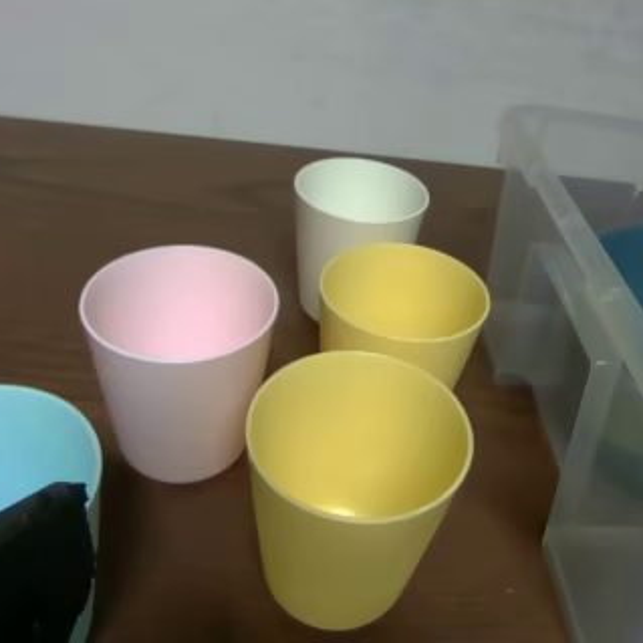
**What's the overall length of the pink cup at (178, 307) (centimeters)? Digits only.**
10.0

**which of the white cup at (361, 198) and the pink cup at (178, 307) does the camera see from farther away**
white cup

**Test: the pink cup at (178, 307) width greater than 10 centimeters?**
no

